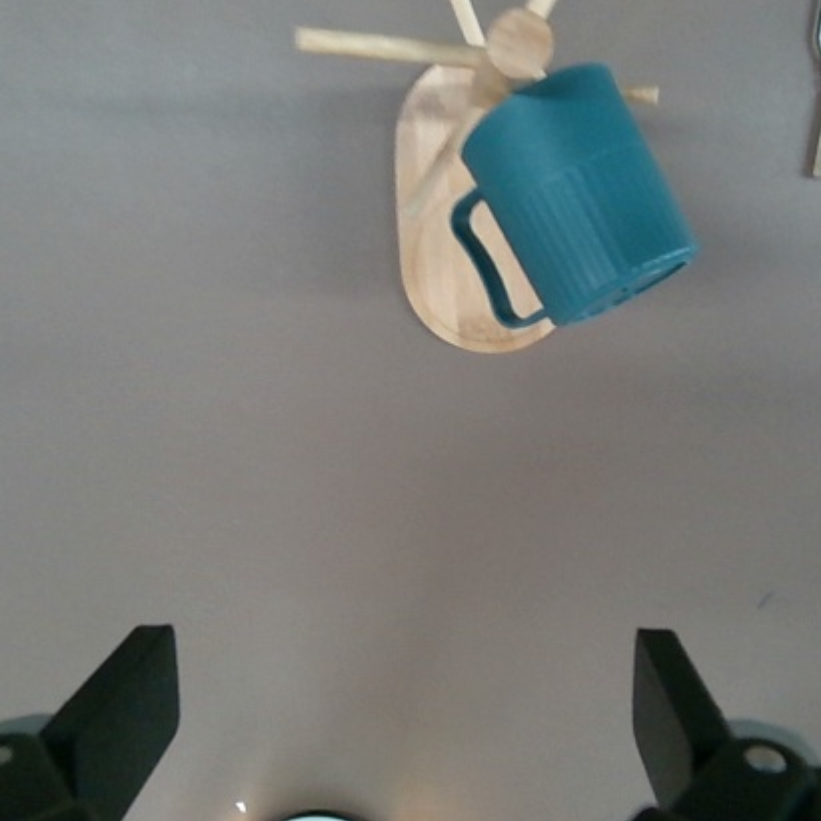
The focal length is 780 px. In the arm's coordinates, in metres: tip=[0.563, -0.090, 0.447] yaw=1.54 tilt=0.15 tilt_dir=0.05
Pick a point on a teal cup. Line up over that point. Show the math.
Teal cup: at (560, 162)
Where the gripper would land: (432, 326)
Error right in the picture ≈ 0.062 m
Error up in the picture ≈ 0.111 m
Picture right, in the arm's axes = (cos(yaw), sin(yaw)) = (cos(1.54), sin(1.54)) = (0.031, 1.000)
Picture up, in the arm's axes = (-sin(yaw), cos(yaw)) = (-1.000, 0.031)
Move = error right × picture right + error up × picture up = 0.062 × (0.031, 1.000) + 0.111 × (-1.000, 0.031) = (-0.109, 0.065) m
New position = tip + move = (0.563, -0.090) + (-0.109, 0.065) = (0.454, -0.025) m
Length of the move = √((-0.109)² + 0.065²) = 0.127 m
Lined up before moving (within 0.02 m)? 0.127 ≥ 0.02, so no
